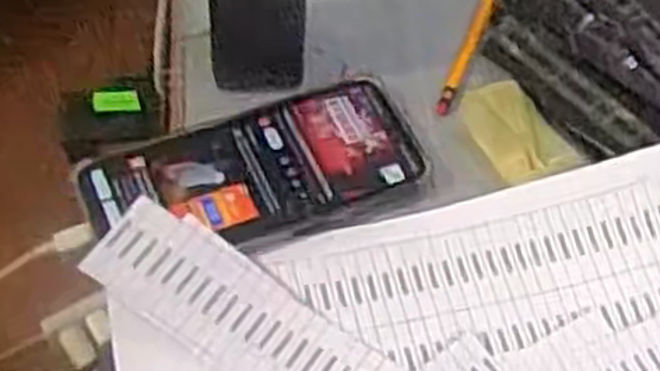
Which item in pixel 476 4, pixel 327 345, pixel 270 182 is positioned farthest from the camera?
pixel 476 4

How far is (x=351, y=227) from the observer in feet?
1.733

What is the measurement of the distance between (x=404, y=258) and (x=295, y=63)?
12.9cm

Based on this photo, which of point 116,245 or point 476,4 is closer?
point 116,245

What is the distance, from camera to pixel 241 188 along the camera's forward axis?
0.531m

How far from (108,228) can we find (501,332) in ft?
0.654

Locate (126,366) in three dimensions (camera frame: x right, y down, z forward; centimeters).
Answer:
(-9.3, 8.3, 48.2)

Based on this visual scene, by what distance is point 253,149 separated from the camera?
0.546 metres

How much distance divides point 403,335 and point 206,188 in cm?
12.6

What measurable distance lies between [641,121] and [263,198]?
21.0 cm

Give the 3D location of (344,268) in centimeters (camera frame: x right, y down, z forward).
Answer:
(0.8, 4.1, 51.2)

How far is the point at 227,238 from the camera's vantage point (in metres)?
0.514

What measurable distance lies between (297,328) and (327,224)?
0.061 metres

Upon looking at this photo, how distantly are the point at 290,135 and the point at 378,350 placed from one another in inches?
5.18

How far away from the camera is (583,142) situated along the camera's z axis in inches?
21.87

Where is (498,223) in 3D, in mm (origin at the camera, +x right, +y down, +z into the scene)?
(89, 20, 530)

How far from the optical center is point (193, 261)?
505 mm

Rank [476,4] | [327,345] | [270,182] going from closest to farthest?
[327,345], [270,182], [476,4]

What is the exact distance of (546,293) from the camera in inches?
20.09

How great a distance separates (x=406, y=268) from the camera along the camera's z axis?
1.693ft

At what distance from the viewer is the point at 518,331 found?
1.630ft

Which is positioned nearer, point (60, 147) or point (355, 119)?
point (355, 119)
